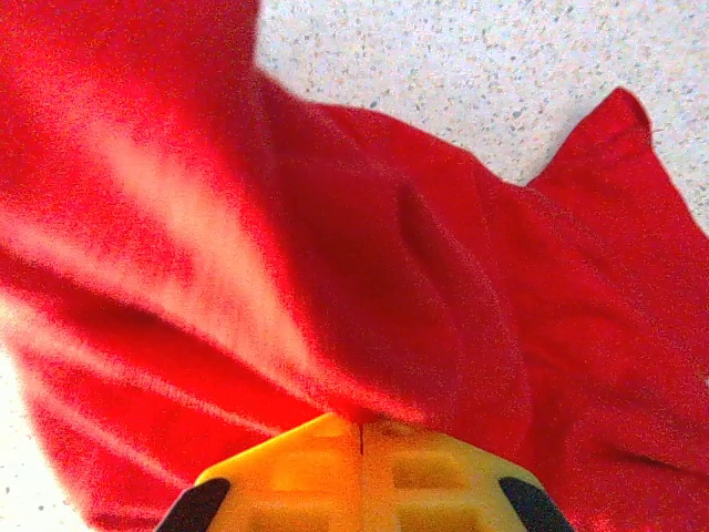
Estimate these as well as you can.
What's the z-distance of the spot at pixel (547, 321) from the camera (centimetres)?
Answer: 17.1 centimetres
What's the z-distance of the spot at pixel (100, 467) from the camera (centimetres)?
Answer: 13.2 centimetres
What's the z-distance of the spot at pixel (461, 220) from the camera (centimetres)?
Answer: 18.0 centimetres
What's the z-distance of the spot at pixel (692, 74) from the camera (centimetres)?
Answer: 25.9 centimetres
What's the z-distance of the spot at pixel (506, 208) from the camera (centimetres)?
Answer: 18.6 centimetres
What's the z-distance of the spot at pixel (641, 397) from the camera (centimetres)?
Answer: 16.0 centimetres
